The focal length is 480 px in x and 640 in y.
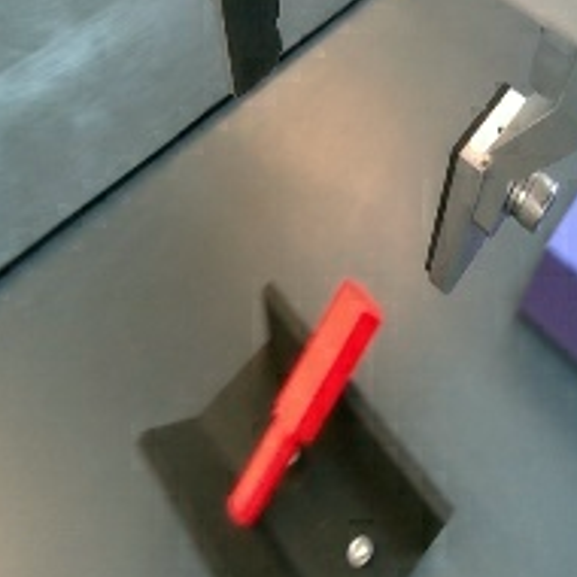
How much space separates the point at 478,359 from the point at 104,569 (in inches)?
8.62

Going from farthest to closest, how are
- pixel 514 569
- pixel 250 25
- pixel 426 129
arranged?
pixel 426 129 → pixel 514 569 → pixel 250 25

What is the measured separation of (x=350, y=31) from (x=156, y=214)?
0.690 feet

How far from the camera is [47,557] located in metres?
0.249

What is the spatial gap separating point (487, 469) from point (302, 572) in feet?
0.350

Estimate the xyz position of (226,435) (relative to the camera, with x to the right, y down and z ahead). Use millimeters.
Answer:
(-33, 59, 261)

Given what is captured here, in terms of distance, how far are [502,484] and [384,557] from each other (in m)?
0.072

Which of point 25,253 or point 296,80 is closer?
point 25,253

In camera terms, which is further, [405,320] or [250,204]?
[250,204]

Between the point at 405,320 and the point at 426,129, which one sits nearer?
the point at 405,320

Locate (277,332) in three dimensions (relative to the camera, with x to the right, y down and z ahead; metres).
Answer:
(-0.005, 0.017, 0.257)

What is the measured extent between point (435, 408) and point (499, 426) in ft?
0.117

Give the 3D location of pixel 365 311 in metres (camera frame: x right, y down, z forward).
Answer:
(0.033, 0.007, 0.199)

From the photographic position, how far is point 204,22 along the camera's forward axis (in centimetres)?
36.1

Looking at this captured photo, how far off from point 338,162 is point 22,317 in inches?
8.80

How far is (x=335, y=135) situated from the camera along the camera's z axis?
35.8cm

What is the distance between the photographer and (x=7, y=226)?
31.3 cm

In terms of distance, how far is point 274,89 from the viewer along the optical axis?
1.252 ft

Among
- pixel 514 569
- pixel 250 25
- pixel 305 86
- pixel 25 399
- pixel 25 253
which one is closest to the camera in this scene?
pixel 250 25

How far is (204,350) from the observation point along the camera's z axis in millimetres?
290

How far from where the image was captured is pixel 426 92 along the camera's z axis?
0.373 meters

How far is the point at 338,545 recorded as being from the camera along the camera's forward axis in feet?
0.775

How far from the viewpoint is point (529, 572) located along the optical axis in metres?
0.232
